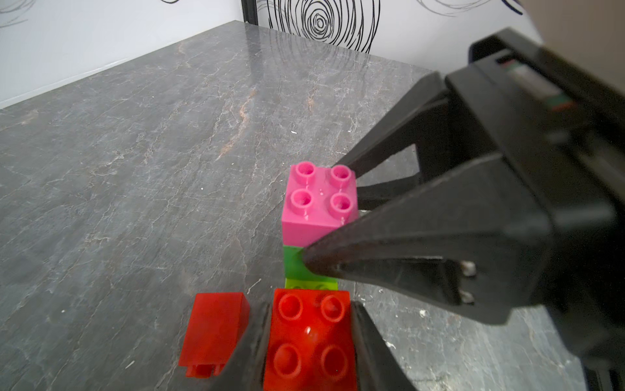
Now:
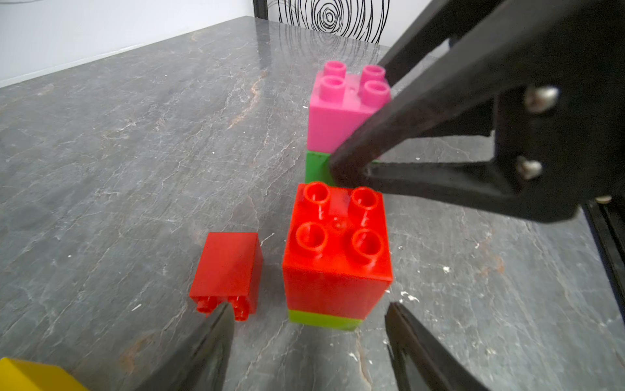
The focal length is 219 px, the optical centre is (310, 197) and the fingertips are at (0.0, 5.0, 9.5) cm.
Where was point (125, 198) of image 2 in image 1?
[116, 244]
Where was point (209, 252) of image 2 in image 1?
[197, 317]
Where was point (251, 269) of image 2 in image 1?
[237, 334]
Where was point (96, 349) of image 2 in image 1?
out of view
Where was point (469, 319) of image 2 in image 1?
[440, 365]
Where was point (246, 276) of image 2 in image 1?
[232, 342]
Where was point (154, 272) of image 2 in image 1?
[145, 326]
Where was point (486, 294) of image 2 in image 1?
[457, 338]
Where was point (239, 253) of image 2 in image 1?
[225, 317]
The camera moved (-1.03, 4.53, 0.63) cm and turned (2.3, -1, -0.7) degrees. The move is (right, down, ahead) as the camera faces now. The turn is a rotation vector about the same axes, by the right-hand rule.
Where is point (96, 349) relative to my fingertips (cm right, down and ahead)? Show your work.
Same point in image 1: out of view, so can't triangulate
Depth by eye ≈ 12.6 cm
Right of the camera ≈ -12.4 cm
Down from the camera ≈ 8.2 cm
Offset = (right, down, depth) - fingertips = (-12.4, 8.2, 12.6) - (0.0, 5.0, 9.5) = (-12.4, 3.2, 3.1) cm
Between the fingers? no
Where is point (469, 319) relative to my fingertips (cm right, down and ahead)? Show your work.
Same point in image 1: (440, 365)
Lens distortion: small
Corrected for the turn = (440, 365) rotated by (-2.3, 1, 0.7) degrees = (447, 383)
Shift in y = 383 - 319 = 64 px
Pixels from centre = 383 - 197 = 186 px
Depth = (focal length * move down - pixels from centre * move ahead) / shift = (219 * 4.53 - 186 * 0.63) / 64 = (992.07 - 117.18) / 64 = 874.89 / 64 = 13.7 cm
Right of the camera ≈ 10.0 cm
Down from the camera ≈ 7.2 cm
Offset = (right, down, depth) - fingertips = (10.0, 7.2, 13.7) - (0.0, 5.0, 9.5) = (10.0, 2.2, 4.2) cm
Between the fingers? no
